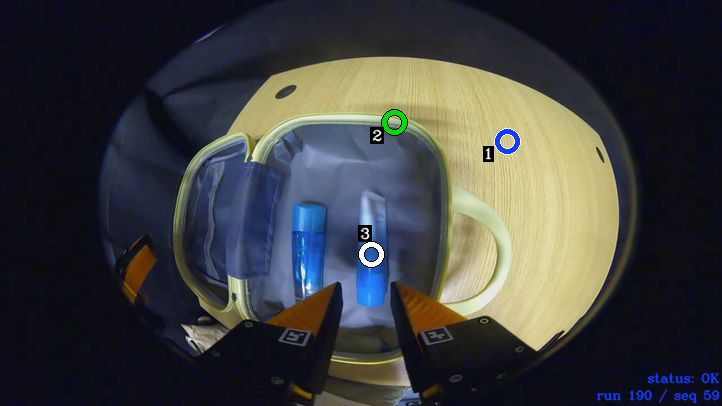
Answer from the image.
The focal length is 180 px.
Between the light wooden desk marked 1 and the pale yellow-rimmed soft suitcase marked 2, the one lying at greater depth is the light wooden desk.
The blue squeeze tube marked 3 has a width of 3 centimetres.
